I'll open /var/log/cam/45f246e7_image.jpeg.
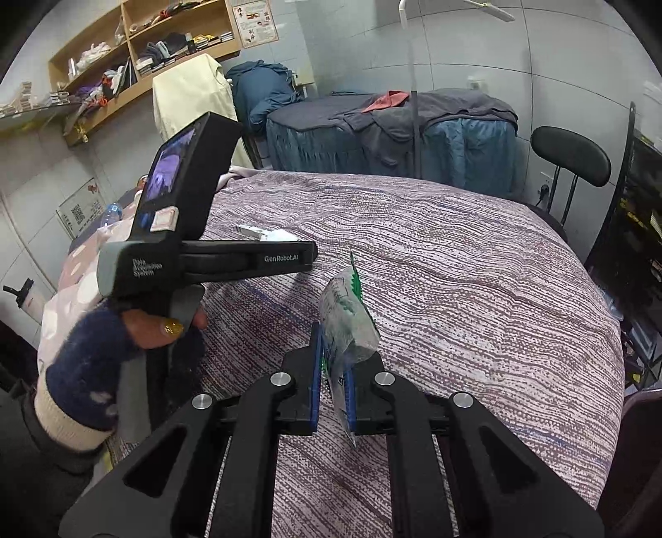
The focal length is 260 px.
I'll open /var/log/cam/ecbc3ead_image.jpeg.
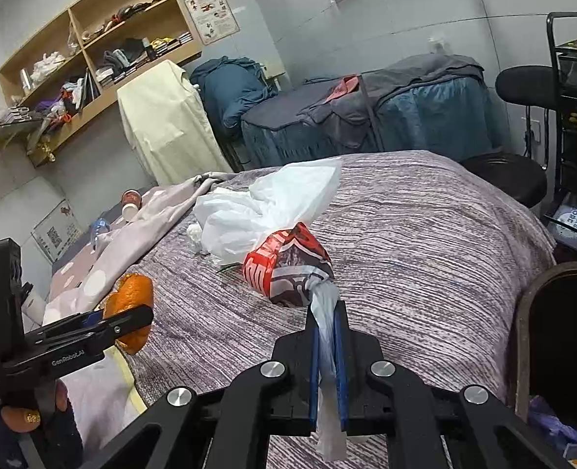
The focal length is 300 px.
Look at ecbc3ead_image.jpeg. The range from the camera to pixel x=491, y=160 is 73.0cm.
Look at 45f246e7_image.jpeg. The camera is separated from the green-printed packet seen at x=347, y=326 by 8.9cm.
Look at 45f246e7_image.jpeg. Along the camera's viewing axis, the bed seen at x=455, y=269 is 17.1cm out.
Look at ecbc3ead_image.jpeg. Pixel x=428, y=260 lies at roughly 21.8cm from the camera.
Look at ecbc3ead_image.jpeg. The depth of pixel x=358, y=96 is 77.6cm.
